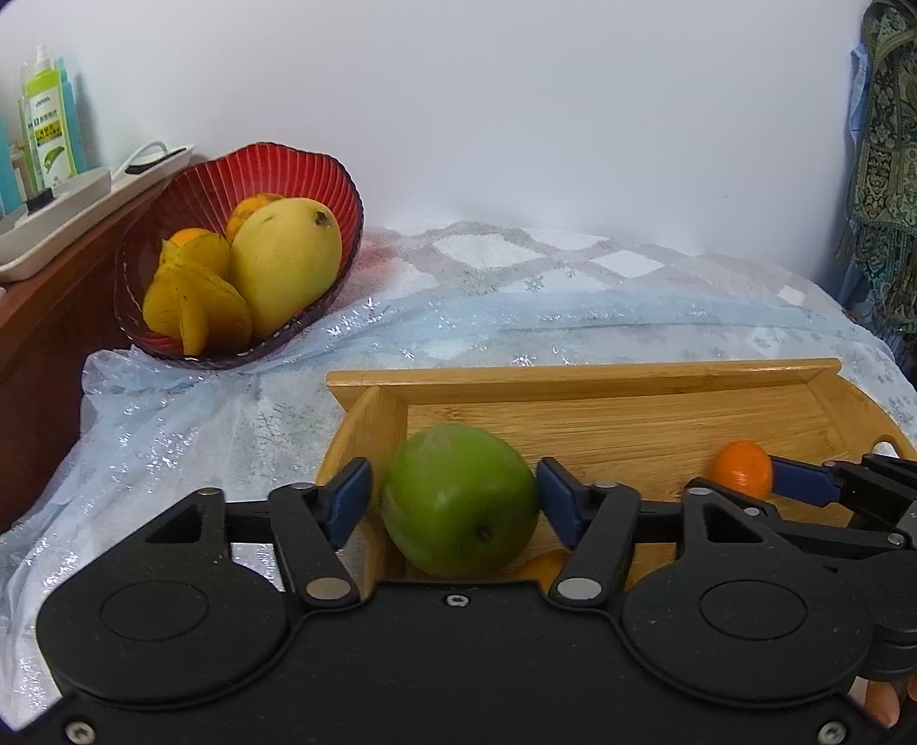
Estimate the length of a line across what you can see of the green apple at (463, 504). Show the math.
Actual size ~ 5.3 cm
Edges: (386, 474), (534, 533)
Apparent size = sqrt((534 - 386)**2 + (533 - 474)**2) = 159 px
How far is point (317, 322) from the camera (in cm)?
27.0
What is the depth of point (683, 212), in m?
0.483
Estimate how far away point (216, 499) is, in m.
0.087
